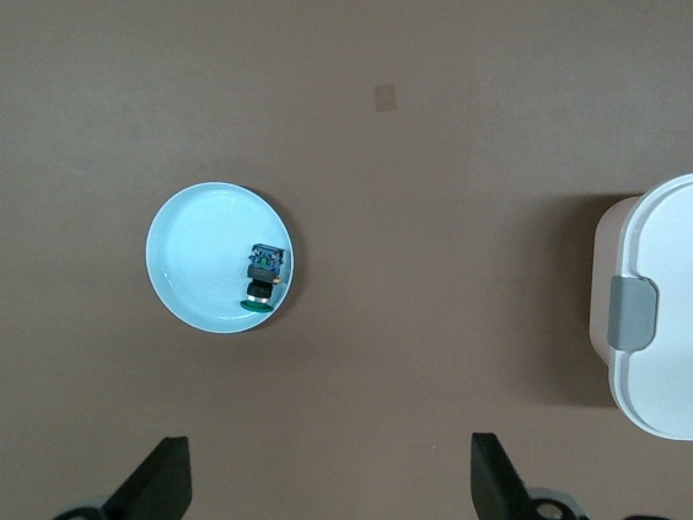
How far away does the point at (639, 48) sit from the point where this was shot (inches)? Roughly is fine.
Somewhere near 20in.

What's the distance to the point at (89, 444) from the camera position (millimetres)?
Estimated at 662mm.

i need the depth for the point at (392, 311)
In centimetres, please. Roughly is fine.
The camera is 58cm from the point at (392, 311).

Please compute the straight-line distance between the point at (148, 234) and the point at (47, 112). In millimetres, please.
Looks like 199mm.

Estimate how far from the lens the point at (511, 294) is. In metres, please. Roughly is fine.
About 0.56m.

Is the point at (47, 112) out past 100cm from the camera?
no

